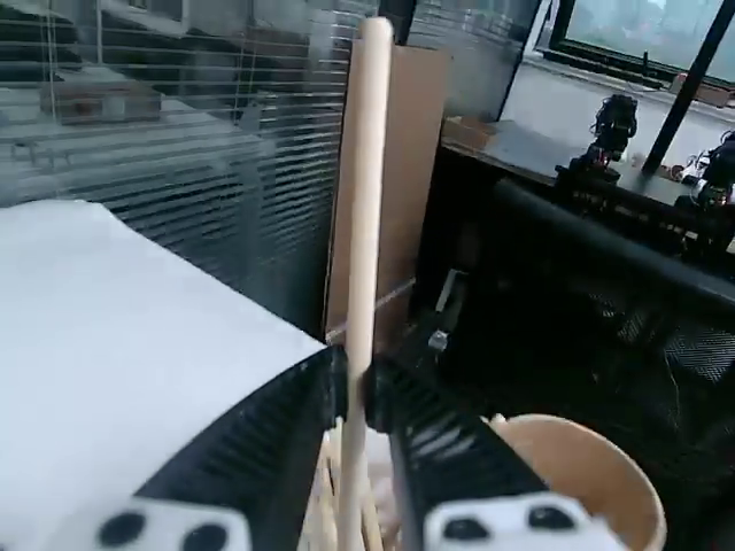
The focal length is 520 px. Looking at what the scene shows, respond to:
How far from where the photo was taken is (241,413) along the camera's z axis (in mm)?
105

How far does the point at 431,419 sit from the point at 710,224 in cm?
118.9

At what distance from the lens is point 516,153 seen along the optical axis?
5.342 feet

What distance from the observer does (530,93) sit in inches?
82.30

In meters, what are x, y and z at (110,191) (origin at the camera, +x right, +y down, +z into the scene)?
(-0.399, -0.127, 0.776)

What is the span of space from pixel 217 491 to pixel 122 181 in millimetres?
810

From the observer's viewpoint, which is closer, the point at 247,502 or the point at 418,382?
the point at 247,502

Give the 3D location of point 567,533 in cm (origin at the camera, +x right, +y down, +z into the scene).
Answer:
(2.7, 3.7, 7.4)

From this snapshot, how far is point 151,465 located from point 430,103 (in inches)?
43.68

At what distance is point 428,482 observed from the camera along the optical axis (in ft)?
0.286

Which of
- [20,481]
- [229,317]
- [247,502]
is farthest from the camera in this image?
[229,317]

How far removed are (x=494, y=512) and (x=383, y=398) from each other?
0.145 ft

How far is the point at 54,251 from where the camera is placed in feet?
1.841

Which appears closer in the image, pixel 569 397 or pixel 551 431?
pixel 551 431

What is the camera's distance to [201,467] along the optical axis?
0.089 m

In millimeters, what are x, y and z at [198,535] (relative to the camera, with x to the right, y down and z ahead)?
(-25, 36, 73)

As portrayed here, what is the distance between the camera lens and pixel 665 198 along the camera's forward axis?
3.843 feet

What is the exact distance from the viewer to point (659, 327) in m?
0.551

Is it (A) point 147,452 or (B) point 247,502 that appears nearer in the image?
(B) point 247,502

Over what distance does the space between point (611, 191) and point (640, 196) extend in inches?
2.36

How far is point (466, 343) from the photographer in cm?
75.9

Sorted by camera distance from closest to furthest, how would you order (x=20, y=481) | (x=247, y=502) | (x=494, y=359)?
1. (x=247, y=502)
2. (x=20, y=481)
3. (x=494, y=359)

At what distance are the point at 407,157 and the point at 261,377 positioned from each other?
91.4 centimetres
